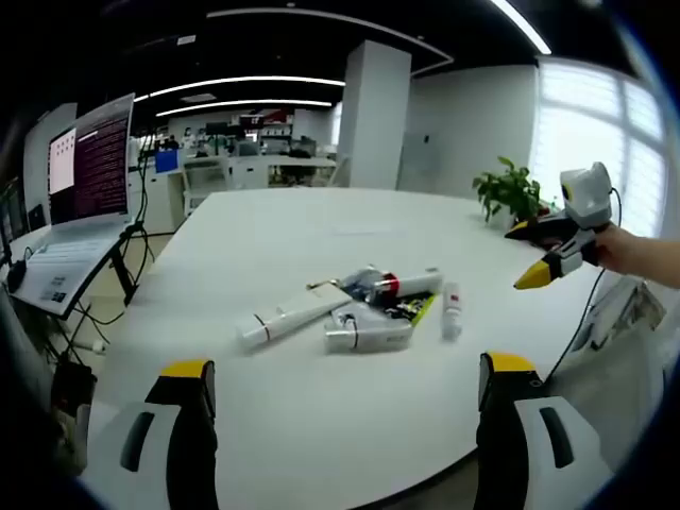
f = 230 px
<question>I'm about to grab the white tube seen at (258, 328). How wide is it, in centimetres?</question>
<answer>The white tube seen at (258, 328) is approximately 3.9 centimetres in width.</answer>
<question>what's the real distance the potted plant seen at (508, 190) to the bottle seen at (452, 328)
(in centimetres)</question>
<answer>distance from the potted plant seen at (508, 190) to the bottle seen at (452, 328) is roughly 82.6 centimetres</answer>
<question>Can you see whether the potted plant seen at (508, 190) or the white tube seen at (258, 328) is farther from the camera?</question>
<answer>In this photo, of the potted plant seen at (508, 190) and the white tube seen at (258, 328), the more distant one is the potted plant.</answer>
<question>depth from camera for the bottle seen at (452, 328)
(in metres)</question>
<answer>The bottle seen at (452, 328) appears at a camera distance of 0.324 metres.</answer>
